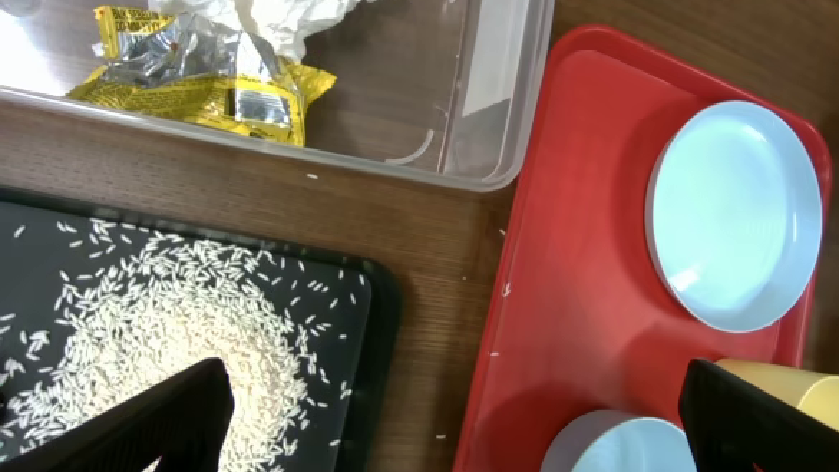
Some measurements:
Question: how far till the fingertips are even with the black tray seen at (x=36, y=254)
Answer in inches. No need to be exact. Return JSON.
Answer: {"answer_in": 5}

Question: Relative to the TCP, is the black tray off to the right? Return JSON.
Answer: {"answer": false}

